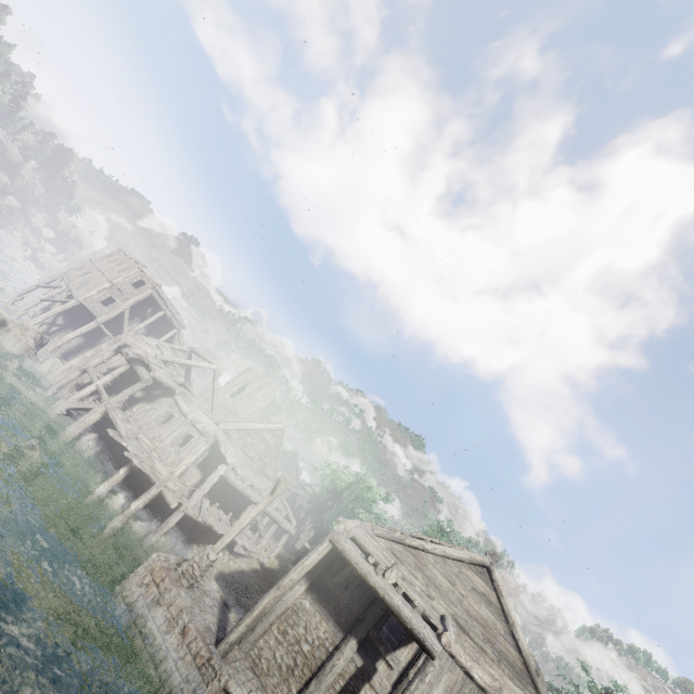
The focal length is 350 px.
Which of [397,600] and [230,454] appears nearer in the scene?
[397,600]

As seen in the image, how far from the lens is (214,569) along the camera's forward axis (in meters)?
18.4

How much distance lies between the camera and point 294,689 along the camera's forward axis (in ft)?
38.1

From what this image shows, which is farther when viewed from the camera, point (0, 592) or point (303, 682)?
point (303, 682)

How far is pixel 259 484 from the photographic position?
2105cm

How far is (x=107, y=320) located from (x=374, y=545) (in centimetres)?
2916

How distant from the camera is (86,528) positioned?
1298cm

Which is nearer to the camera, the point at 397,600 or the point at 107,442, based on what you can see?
the point at 397,600

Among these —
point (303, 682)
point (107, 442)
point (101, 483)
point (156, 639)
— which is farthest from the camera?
point (107, 442)

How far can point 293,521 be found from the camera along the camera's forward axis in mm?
25781

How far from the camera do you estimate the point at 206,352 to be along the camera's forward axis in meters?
74.5

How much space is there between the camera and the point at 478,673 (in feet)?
37.7

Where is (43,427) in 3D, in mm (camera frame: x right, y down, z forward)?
(-14589, 3889, 16703)

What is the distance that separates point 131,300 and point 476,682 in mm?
34019

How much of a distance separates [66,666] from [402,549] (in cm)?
1054

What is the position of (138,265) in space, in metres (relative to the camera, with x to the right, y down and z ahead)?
(-18.70, -7.33, 31.08)

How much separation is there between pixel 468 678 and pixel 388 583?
416cm

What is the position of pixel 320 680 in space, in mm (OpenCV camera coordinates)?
(-878, 11021, 11469)

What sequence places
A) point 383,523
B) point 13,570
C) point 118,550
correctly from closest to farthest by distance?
point 13,570 → point 118,550 → point 383,523

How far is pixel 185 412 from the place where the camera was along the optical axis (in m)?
20.4

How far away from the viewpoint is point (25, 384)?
63.1ft

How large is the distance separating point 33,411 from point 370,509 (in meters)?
28.6

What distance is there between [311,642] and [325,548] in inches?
138
